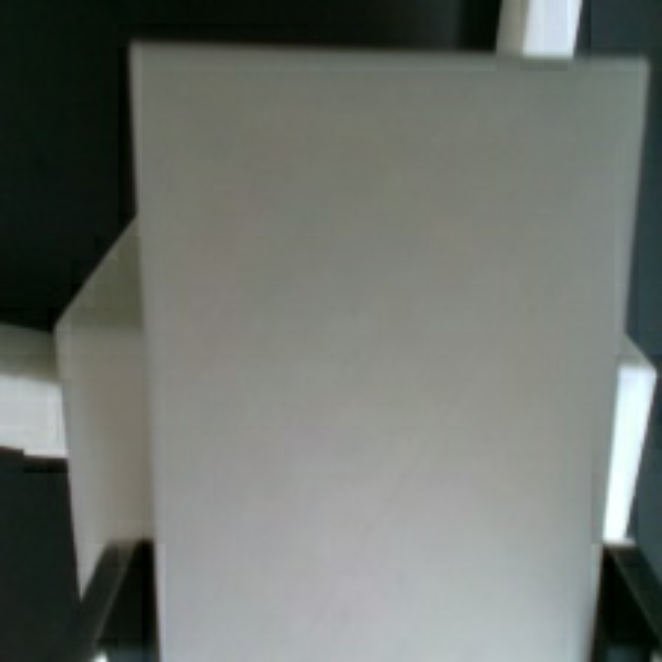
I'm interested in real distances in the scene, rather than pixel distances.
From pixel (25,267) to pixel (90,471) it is 159 millimetres.
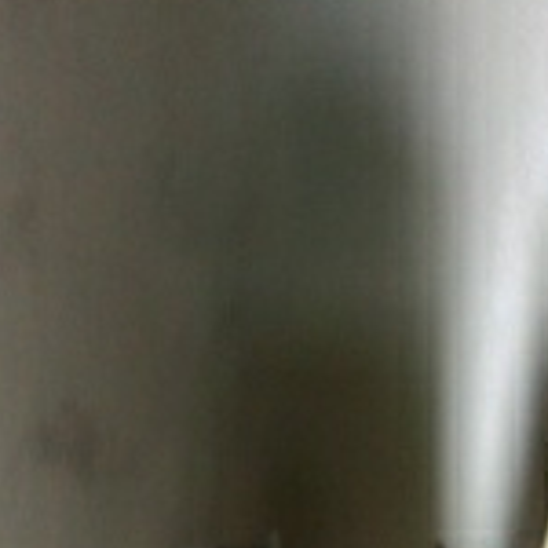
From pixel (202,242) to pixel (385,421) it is 51 millimetres.
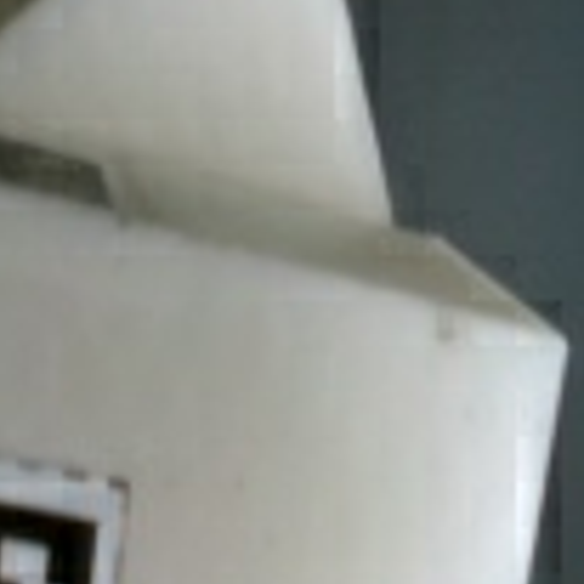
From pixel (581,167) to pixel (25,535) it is 244 millimetres.
